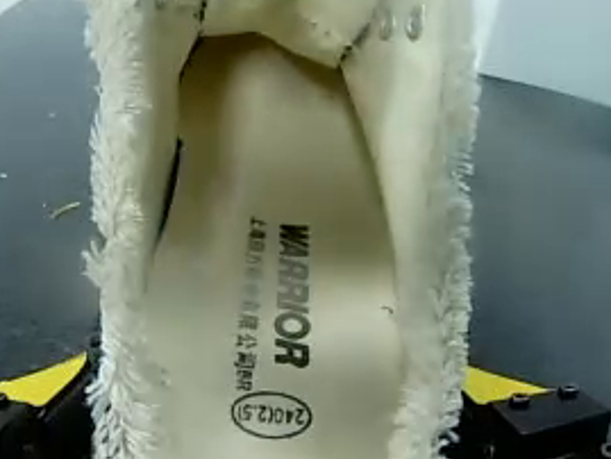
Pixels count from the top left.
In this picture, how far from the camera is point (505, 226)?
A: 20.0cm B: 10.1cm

A: 20.0cm

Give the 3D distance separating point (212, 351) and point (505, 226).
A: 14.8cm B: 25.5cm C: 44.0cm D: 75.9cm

A: 14.8cm

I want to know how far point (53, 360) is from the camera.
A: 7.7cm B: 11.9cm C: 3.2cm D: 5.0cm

B: 11.9cm

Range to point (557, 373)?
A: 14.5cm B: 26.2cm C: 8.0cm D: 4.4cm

A: 14.5cm

